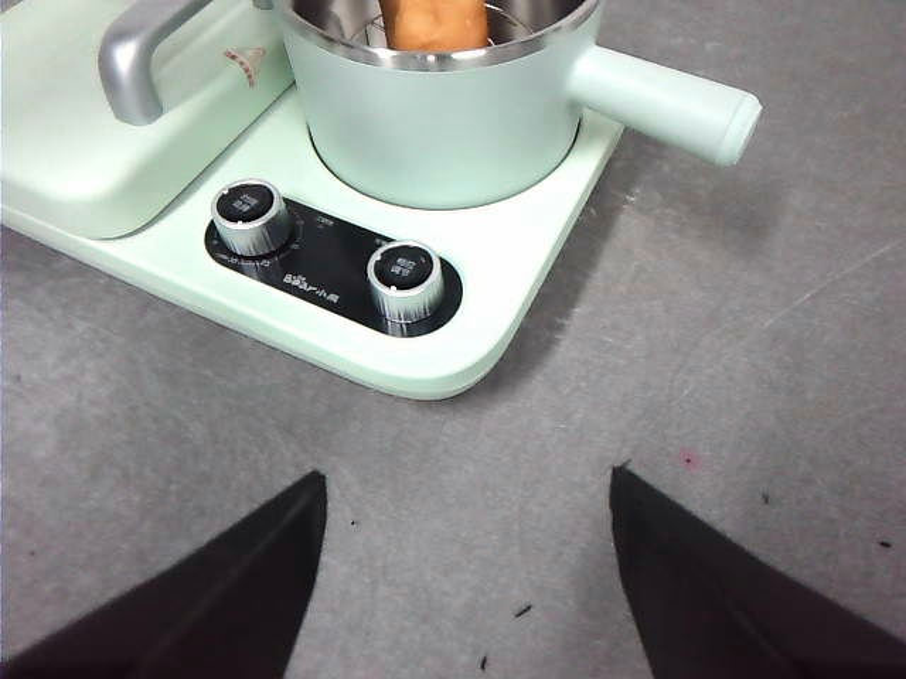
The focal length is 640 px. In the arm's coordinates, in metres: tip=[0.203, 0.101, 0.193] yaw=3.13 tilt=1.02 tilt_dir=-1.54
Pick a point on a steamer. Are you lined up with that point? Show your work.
Steamer: at (440, 119)
Going straight down, the gripper lands at: (493, 666)
Offset right in the image: about -0.014 m
Offset up in the image: about 0.195 m
Image right, in the arm's axes = (cos(yaw), sin(yaw)) = (cos(3.13), sin(3.13)) = (-1.000, 0.012)
Image up, in the arm's axes = (-sin(yaw), cos(yaw)) = (-0.012, -1.000)
Move = offset right * image right + offset up * image up = -0.014 * (-1.000, 0.012) + 0.195 * (-0.012, -1.000) = (0.012, -0.195) m
Target = tip + move = (0.203, 0.101) + (0.012, -0.195) = (0.215, -0.094) m
Length of the move = sqrt(0.012^2 + (-0.195)^2) = 0.195 m
Lined up (within 0.02 m)? 0.195 >= 0.02, so no
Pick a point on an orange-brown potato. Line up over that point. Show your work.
Orange-brown potato: at (435, 21)
Going straight down, the gripper lands at: (493, 666)
Offset right in the image: about -0.016 m
Offset up in the image: about 0.238 m
Image right, in the arm's axes = (cos(yaw), sin(yaw)) = (cos(3.13), sin(3.13)) = (-1.000, 0.012)
Image up, in the arm's axes = (-sin(yaw), cos(yaw)) = (-0.012, -1.000)
Move = offset right * image right + offset up * image up = -0.016 * (-1.000, 0.012) + 0.238 * (-0.012, -1.000) = (0.013, -0.238) m
Target = tip + move = (0.203, 0.101) + (0.013, -0.238) = (0.216, -0.137) m
Length of the move = sqrt(0.013^2 + (-0.238)^2) = 0.238 m
Lined up before moving (within 0.02 m)? 0.238 >= 0.02, so no
